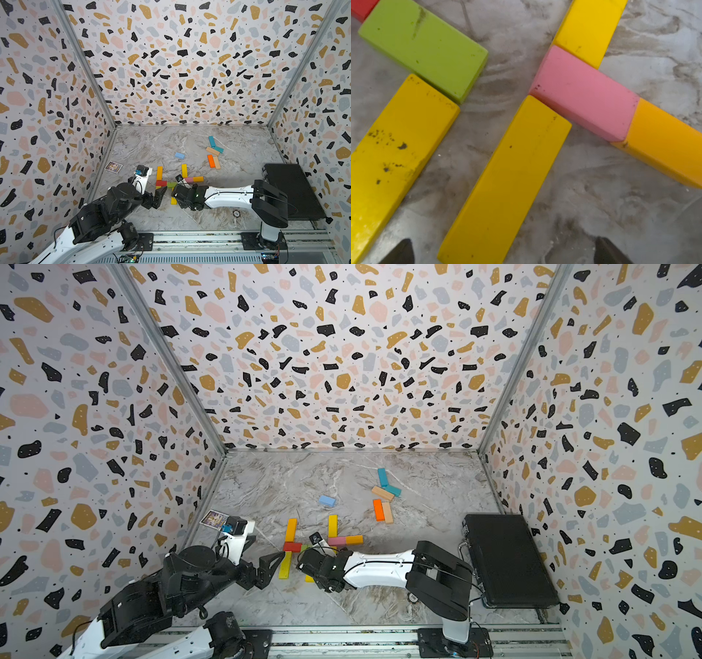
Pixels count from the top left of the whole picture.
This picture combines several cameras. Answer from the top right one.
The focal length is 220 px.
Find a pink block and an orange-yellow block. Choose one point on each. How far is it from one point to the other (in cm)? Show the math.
Pink block: pixel (583, 93), depth ≈ 12.5 cm
Orange-yellow block: pixel (668, 141), depth ≈ 13.1 cm
Gap across the image ≈ 5.9 cm
Depth gap = 13.1 - 12.5 = 0.6 cm
Total distance = √(gap across the image² + depth gap²) = √(5.9² + 0.6²) = 5.9 cm
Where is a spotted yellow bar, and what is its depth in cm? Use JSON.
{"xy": [376, 175], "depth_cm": 10.5}
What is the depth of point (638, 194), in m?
0.140
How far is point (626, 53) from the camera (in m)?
0.150
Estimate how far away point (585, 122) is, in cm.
12.7
